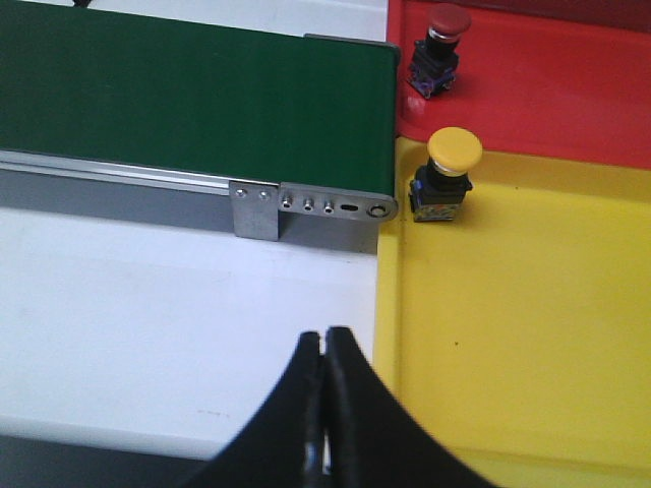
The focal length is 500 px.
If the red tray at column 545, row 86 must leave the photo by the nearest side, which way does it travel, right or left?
right
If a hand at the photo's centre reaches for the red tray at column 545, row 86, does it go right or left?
right
